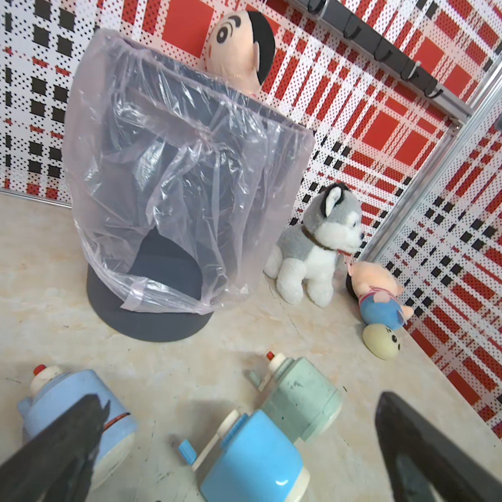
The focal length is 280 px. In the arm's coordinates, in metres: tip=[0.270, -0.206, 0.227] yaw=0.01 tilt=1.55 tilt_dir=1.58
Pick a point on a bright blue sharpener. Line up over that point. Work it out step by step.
Bright blue sharpener: pixel (252, 461)
Going straight down, the gripper lands: below the picture
Gap right in the picture ≈ 0.075 m
Gap up in the picture ≈ 0.065 m
Picture right, in the arm's axes = (cos(yaw), sin(yaw)) = (cos(0.01), sin(0.01)) = (1.000, 0.010)
Picture up, in the arm's axes = (-sin(yaw), cos(yaw)) = (-0.010, 1.000)
Move = gap right * picture right + gap up * picture up = 0.075 * (1.000, 0.010) + 0.065 * (-0.010, 1.000) = (0.074, 0.066) m
Target = tip + move = (0.270, -0.206) + (0.074, 0.066) = (0.344, -0.140) m
Distance to move = sqrt(0.074^2 + 0.066^2) = 0.099 m
Already lined up (within 0.02 m)? 0.099 >= 0.02, so no
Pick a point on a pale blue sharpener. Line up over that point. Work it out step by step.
Pale blue sharpener: pixel (64, 391)
Going straight down, the gripper lands: below the picture
Gap right in the picture ≈ -0.078 m
Gap up in the picture ≈ 0.074 m
Picture right, in the arm's axes = (cos(yaw), sin(yaw)) = (cos(0.01), sin(0.01)) = (1.000, 0.010)
Picture up, in the arm's axes = (-sin(yaw), cos(yaw)) = (-0.010, 1.000)
Move = gap right * picture right + gap up * picture up = -0.078 * (1.000, 0.010) + 0.074 * (-0.010, 1.000) = (-0.079, 0.073) m
Target = tip + move = (0.270, -0.206) + (-0.079, 0.073) = (0.191, -0.133) m
Distance to move = sqrt((-0.079)^2 + 0.073^2) = 0.108 m
Already lined up (within 0.02 m)? 0.108 >= 0.02, so no
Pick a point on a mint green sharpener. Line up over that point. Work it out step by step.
Mint green sharpener: pixel (303, 400)
Going straight down, the gripper lands: below the picture
Gap right in the picture ≈ 0.137 m
Gap up in the picture ≈ 0.133 m
Picture right, in the arm's axes = (cos(yaw), sin(yaw)) = (cos(0.01), sin(0.01)) = (1.000, 0.010)
Picture up, in the arm's axes = (-sin(yaw), cos(yaw)) = (-0.010, 1.000)
Move = gap right * picture right + gap up * picture up = 0.137 * (1.000, 0.010) + 0.133 * (-0.010, 1.000) = (0.136, 0.134) m
Target = tip + move = (0.270, -0.206) + (0.136, 0.134) = (0.406, -0.072) m
Distance to move = sqrt(0.136^2 + 0.134^2) = 0.191 m
Already lined up (within 0.02 m)? 0.191 >= 0.02, so no
